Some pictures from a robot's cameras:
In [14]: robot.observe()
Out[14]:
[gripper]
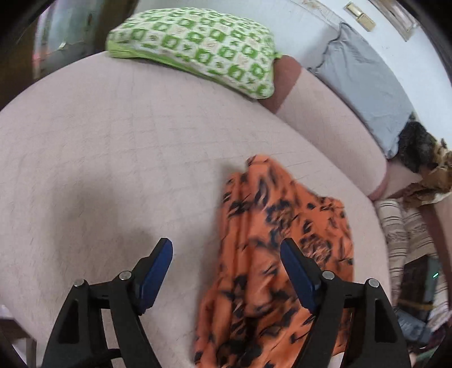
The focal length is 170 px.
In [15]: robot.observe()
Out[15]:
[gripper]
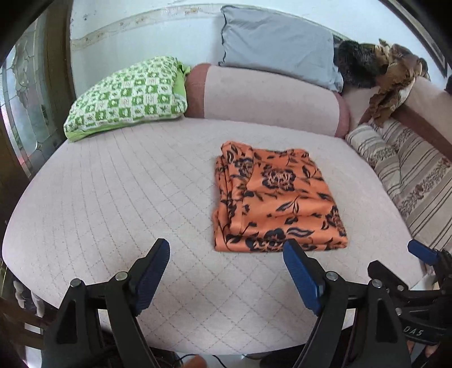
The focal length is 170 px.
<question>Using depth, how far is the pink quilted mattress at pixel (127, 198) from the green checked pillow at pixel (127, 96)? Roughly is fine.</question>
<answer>40 centimetres.</answer>
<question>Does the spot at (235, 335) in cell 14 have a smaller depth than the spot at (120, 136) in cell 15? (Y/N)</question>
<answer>Y.</answer>
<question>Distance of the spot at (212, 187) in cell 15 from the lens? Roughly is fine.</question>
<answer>38 centimetres.</answer>
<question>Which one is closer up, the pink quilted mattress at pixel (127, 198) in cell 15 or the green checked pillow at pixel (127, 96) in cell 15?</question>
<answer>The pink quilted mattress.</answer>
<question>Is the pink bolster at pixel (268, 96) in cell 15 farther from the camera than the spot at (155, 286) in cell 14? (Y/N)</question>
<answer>Y.</answer>
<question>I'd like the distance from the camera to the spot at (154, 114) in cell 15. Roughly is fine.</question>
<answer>54 centimetres.</answer>
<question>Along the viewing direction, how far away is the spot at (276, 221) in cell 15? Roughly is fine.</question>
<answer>26 centimetres.</answer>
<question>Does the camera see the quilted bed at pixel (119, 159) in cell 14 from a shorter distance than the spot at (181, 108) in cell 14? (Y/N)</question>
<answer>Y.</answer>
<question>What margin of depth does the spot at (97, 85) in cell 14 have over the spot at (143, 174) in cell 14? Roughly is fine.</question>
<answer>5 centimetres.</answer>
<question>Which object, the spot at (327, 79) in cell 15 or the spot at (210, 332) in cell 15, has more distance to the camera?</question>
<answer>The spot at (327, 79) in cell 15.</answer>
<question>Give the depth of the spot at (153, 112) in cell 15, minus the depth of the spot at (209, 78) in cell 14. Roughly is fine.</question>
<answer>12 centimetres.</answer>
